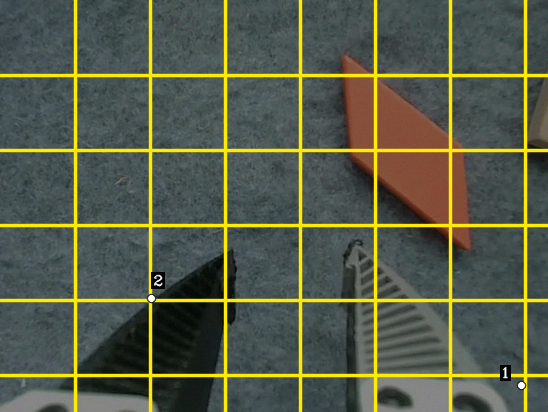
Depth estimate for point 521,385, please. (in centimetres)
about 14.8 cm
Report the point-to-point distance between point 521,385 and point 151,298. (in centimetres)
about 12.8 cm
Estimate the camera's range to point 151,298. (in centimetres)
about 16.0 cm
